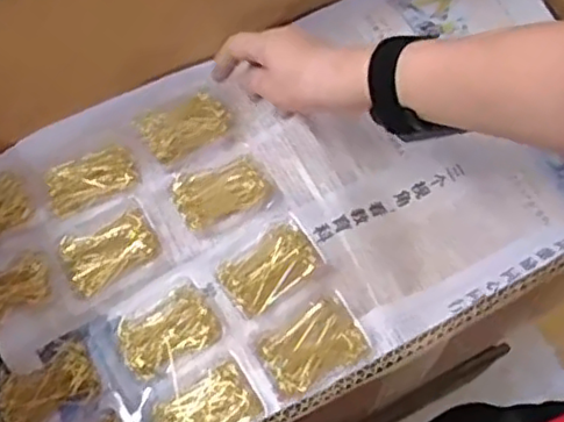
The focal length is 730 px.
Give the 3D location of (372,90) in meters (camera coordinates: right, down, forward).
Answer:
(0.061, -0.081, 0.486)

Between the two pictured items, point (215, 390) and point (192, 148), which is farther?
point (192, 148)

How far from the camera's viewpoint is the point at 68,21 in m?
0.552

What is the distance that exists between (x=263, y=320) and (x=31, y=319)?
0.181 metres

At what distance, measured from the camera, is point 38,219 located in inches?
23.55

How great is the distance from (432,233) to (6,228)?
34.5cm

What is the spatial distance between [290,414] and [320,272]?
7.46 inches

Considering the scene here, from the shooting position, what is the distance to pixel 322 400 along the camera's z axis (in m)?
0.384

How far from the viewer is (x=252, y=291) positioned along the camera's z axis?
0.558 m

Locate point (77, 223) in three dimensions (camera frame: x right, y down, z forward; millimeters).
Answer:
(-164, 10, 600)

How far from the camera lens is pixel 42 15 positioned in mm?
530

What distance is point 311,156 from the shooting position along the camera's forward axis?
61.4 centimetres

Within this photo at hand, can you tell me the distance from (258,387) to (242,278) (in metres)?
0.084

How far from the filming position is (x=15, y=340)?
0.580 meters

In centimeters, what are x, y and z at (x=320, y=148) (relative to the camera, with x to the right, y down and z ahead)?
(3.3, -5.3, 61.5)

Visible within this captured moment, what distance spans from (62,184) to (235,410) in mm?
231

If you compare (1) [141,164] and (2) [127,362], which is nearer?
(2) [127,362]

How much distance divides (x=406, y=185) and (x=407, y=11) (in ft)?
0.570

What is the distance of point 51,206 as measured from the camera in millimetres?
600

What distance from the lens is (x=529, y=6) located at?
660 millimetres
